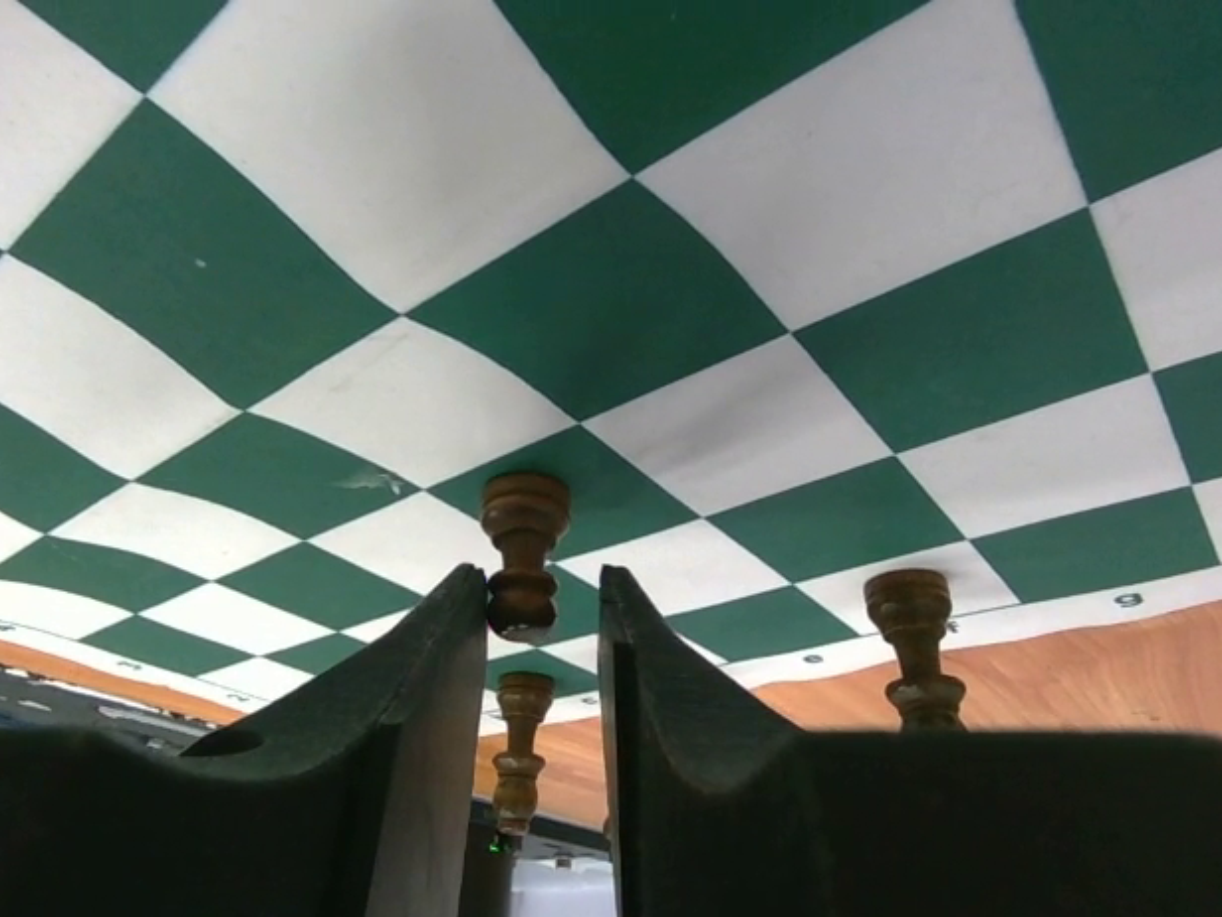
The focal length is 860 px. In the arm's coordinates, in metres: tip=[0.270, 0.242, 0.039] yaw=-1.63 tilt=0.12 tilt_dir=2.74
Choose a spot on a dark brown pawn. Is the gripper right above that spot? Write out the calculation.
Dark brown pawn: at (522, 523)
Where the gripper would land: (541, 583)
Error right in the picture ≈ -0.003 m
Error up in the picture ≈ 0.007 m
Picture right, in the arm's axes = (cos(yaw), sin(yaw)) = (cos(-1.63), sin(-1.63)) = (-0.059, -0.998)
Picture up, in the arm's axes = (-sin(yaw), cos(yaw)) = (0.998, -0.059)
Move = error right · picture right + error up · picture up = -0.003 · (-0.059, -0.998) + 0.007 · (0.998, -0.059) = (0.007, 0.003) m
New position = tip + move = (0.270, 0.242) + (0.007, 0.003) = (0.277, 0.245) m
Distance to move = √(0.007² + 0.003²) = 0.008 m
Lined up (within 0.02 m)? 0.008 < 0.02, so yes
